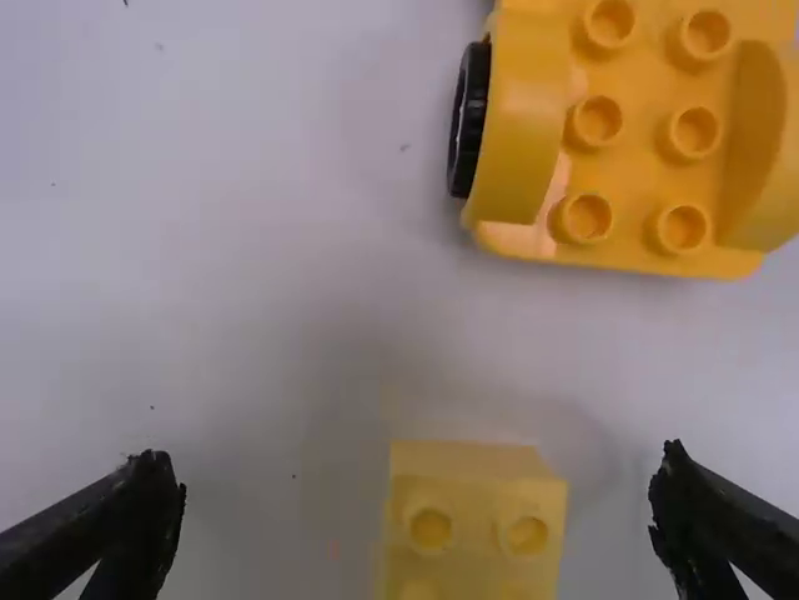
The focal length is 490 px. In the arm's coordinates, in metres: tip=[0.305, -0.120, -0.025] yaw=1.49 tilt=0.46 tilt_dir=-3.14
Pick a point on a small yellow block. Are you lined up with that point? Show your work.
Small yellow block: at (473, 506)
Going straight down, the gripper lands at: (412, 481)
Offset right in the picture: about 0.011 m
Offset up in the picture: about 0.000 m
Picture right, in the arm's axes = (cos(yaw), sin(yaw)) = (cos(1.49), sin(1.49)) = (0.081, 0.997)
Picture up, in the arm's axes = (-sin(yaw), cos(yaw)) = (-0.997, 0.081)
Move = offset right * picture right + offset up * picture up = 0.011 * (0.081, 0.997) + 0.000 * (-0.997, 0.081) = (0.001, 0.011) m
Target = tip + move = (0.305, -0.120) + (0.001, 0.011) = (0.306, -0.109) m
Length of the move = sqrt(0.001^2 + 0.011^2) = 0.011 m
Lined up (within 0.02 m)? 0.011 < 0.02, so yes
